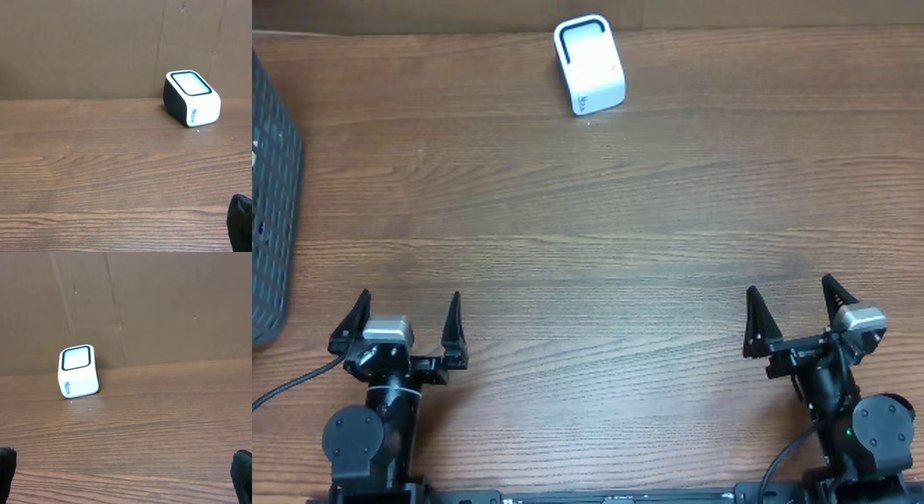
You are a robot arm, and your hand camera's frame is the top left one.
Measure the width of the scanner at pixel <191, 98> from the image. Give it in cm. approximately 12.2 cm
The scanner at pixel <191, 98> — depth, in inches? approximately 18.6 in
